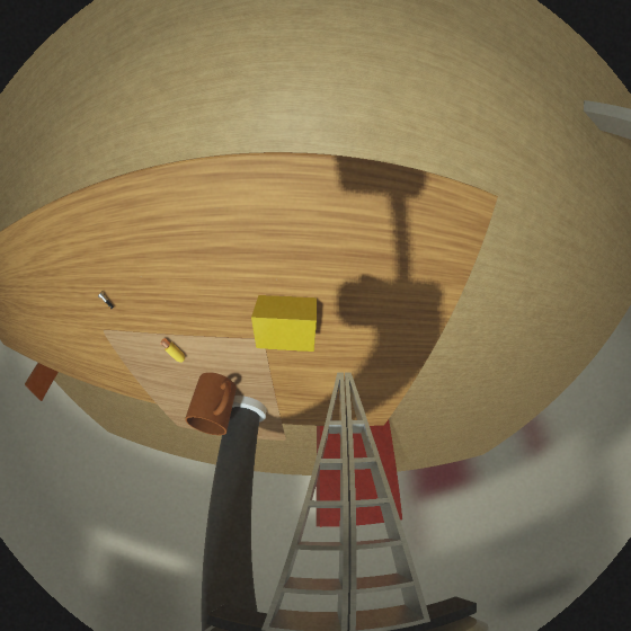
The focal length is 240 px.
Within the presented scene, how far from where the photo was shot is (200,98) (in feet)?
1.948

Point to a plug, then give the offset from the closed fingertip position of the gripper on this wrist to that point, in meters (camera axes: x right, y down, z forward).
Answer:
(172,350), offset (-0.242, 0.023, 0.205)

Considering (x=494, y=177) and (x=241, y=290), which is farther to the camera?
(x=494, y=177)

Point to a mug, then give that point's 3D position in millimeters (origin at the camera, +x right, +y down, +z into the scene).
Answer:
[209,403], at (-171, 142, 342)

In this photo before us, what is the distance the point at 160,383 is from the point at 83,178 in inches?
51.64

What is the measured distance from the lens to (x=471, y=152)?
0.712 m

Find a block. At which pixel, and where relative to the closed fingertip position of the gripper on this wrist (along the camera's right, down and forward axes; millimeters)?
(285, 322), offset (-47, -26, 127)

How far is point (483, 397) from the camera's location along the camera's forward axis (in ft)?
6.651

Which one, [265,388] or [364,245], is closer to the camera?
[364,245]

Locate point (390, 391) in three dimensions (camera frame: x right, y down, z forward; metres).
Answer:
(0.141, 0.143, 0.422)

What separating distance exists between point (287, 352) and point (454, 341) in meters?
1.495

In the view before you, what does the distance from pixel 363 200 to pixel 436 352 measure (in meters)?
1.578

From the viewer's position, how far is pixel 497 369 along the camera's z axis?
1700 millimetres

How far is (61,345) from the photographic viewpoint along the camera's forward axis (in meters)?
0.379

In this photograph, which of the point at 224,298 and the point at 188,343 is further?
the point at 188,343

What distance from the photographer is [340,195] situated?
207mm

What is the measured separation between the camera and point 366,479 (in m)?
1.526

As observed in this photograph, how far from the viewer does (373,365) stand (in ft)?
1.210

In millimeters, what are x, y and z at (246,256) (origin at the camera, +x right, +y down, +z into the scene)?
(-76, -65, 249)

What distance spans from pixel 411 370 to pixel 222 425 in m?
0.327
